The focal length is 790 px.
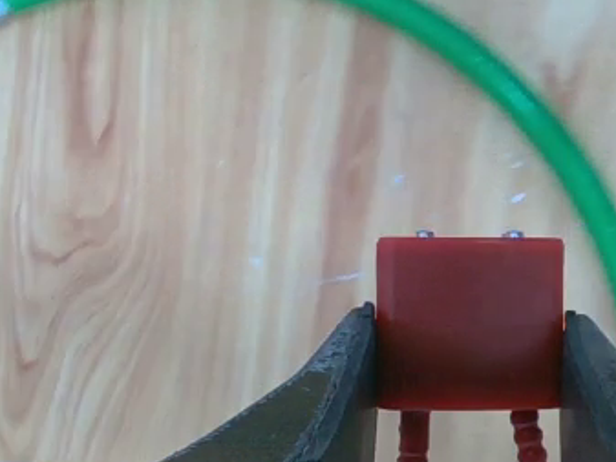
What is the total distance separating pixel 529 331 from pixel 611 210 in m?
0.124

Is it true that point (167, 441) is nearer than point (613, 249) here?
No

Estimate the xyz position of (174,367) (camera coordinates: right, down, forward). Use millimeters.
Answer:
(-45, 48, 294)

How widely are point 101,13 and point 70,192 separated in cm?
6.2

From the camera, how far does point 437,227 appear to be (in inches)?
10.27

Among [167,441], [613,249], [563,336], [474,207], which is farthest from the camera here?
[167,441]

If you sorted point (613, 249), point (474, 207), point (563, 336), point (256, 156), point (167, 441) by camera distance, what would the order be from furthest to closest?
point (167, 441) → point (256, 156) → point (474, 207) → point (613, 249) → point (563, 336)

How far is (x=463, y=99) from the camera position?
0.254 metres

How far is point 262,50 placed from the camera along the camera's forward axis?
273mm

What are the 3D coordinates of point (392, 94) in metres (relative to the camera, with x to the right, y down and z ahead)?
(0.028, -0.045, 0.261)

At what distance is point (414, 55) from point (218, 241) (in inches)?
3.64

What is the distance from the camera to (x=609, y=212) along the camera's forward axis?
23.5cm

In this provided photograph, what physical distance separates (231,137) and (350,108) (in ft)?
0.139

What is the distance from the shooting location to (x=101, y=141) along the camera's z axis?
0.962ft

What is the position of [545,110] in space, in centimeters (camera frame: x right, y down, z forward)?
(7.4, -3.8, 23.9)

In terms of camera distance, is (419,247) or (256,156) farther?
(256,156)

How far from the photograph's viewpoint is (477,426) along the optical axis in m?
0.263

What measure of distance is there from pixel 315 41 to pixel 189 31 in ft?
0.143

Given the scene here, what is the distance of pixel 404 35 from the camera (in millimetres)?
258

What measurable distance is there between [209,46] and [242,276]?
0.078 meters

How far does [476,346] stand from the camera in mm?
129

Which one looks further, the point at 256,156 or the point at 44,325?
the point at 44,325

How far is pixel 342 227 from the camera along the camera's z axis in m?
0.271
